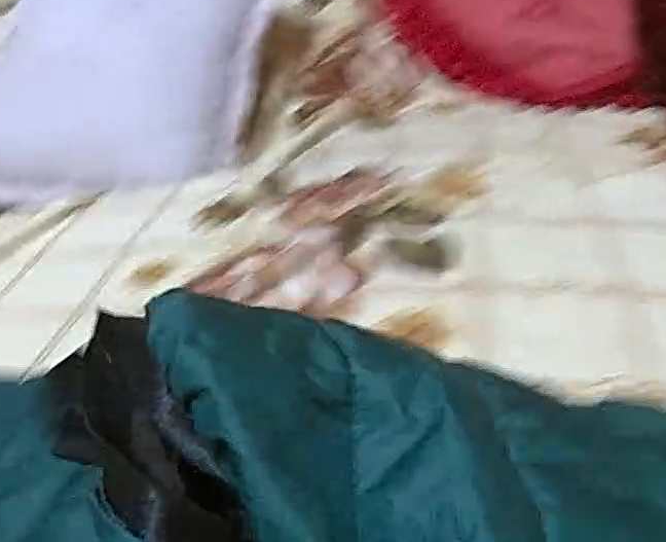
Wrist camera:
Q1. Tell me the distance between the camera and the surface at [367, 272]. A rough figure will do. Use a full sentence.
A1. The distance between the lens and the surface at [367, 272] is 46 cm.

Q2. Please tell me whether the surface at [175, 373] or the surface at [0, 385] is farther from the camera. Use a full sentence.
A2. In terms of distance to the camera, between the surface at [175, 373] and the surface at [0, 385] the larger belongs to the surface at [0, 385].

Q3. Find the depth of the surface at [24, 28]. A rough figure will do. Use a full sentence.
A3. Along the camera's viewing axis, the surface at [24, 28] is 75 cm out.

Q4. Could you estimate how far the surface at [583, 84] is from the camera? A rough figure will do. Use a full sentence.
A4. The camera sees the surface at [583, 84] at a depth of 81 cm.

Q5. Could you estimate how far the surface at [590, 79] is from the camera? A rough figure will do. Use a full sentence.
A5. From where the picture was taken, the surface at [590, 79] is about 80 cm away.

